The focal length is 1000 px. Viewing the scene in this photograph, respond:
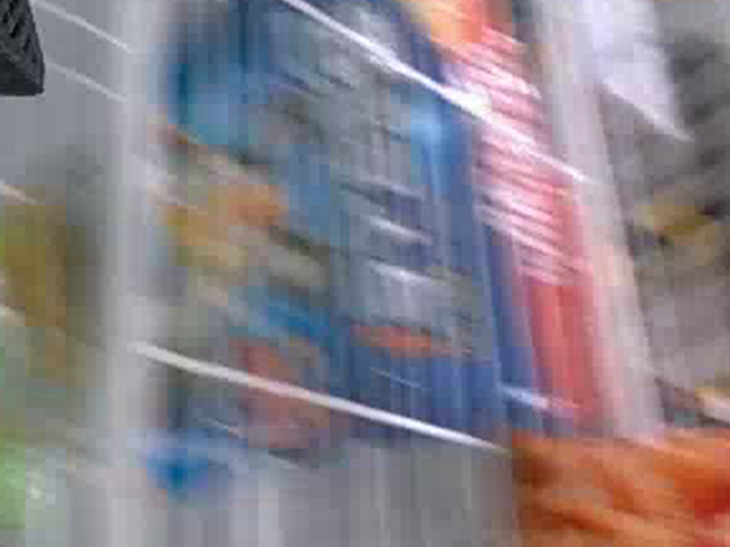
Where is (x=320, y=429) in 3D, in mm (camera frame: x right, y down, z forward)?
(-19, 68, 435)

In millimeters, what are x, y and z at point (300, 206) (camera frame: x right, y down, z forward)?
(-29, -30, 462)

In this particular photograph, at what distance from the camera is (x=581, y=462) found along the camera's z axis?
0.328 metres

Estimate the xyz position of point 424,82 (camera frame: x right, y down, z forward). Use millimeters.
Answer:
(29, -91, 483)

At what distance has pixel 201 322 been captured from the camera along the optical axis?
46.9 centimetres

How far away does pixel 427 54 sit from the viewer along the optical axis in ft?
1.609

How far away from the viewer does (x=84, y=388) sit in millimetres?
489

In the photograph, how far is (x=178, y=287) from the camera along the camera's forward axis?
1.574 ft

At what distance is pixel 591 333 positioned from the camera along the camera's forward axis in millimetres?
467

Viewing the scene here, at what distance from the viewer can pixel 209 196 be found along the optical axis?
487 millimetres

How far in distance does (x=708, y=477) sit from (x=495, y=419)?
0.139 meters

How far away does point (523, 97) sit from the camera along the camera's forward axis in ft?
1.666

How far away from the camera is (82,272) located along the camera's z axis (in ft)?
1.677
